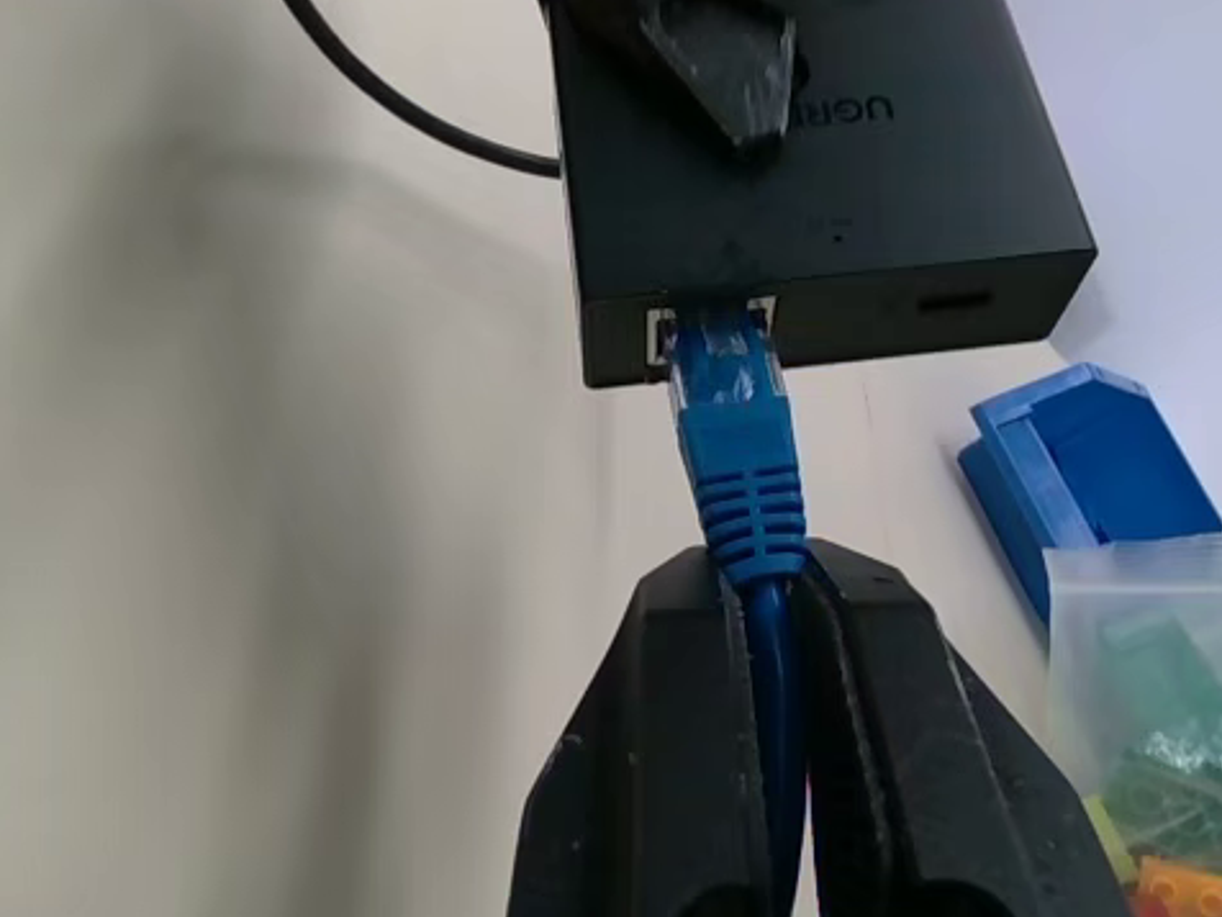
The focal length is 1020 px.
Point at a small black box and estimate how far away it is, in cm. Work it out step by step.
Pixel: (915, 217)
Edge pixels: (568, 199), (1055, 146)
Size in the image = sqrt((1055 - 568)^2 + (199 - 146)^2) = 490 px
True size: about 5.9 cm
Depth = focal length * true size / size in the image = 1020 * 5.9 / 490 = 12.3 cm
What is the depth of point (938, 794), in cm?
6.2
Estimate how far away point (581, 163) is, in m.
0.112
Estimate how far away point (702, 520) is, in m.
0.095
